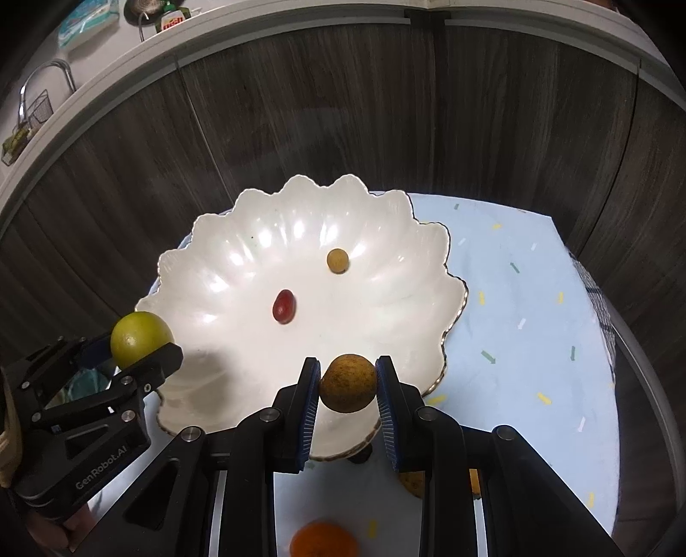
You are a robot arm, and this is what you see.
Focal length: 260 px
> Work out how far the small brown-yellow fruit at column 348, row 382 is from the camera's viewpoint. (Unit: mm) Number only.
99
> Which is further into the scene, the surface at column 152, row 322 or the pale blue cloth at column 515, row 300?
pale blue cloth at column 515, row 300
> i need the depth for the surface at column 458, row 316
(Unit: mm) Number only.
157
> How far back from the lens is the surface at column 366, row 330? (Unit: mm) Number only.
225
